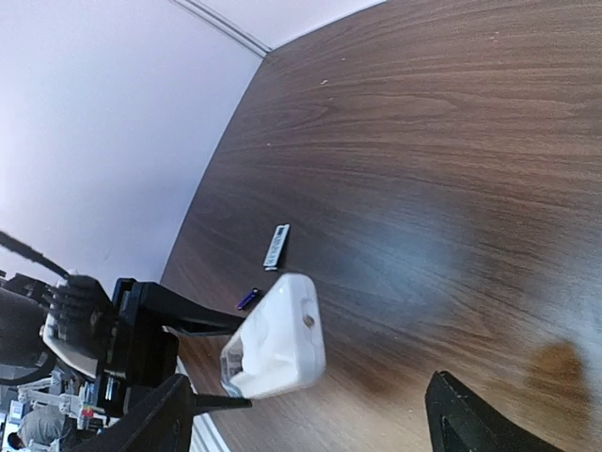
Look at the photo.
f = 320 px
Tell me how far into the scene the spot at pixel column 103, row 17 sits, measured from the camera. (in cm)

56.3 cm.

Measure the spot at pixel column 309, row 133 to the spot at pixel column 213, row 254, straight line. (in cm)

26.3 cm.

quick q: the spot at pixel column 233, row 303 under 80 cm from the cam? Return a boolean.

True

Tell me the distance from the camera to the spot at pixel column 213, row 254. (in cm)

53.8 cm.

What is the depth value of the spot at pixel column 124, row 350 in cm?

17.2 cm.

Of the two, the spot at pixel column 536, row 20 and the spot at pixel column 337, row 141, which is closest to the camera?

The spot at pixel column 536, row 20.

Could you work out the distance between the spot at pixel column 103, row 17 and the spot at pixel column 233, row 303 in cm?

74.8 cm.

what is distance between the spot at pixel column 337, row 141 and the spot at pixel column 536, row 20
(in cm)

28.0 cm.

